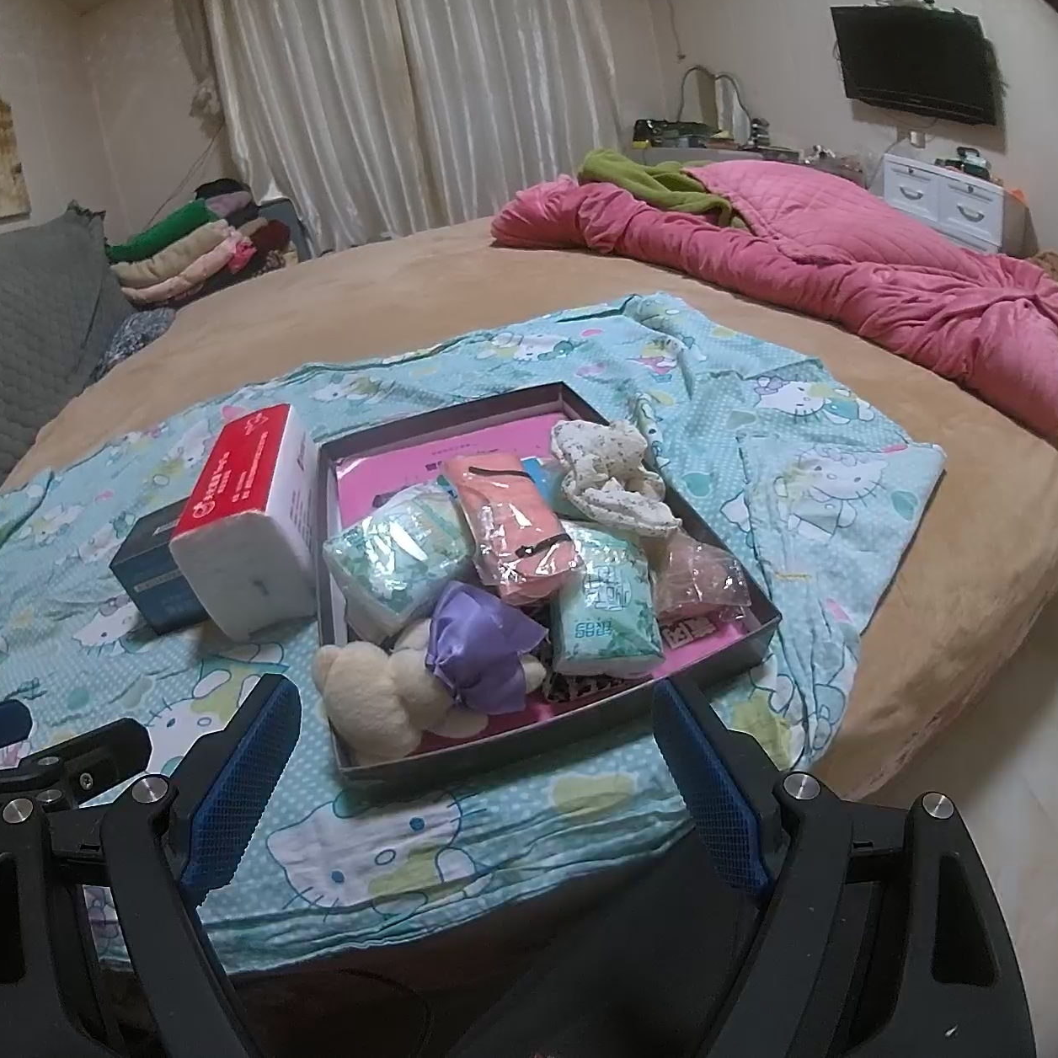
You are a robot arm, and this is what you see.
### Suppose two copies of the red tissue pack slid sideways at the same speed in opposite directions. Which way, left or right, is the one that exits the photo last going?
right

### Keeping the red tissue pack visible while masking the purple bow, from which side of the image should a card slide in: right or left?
right

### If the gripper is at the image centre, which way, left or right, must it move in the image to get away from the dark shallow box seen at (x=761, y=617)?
left

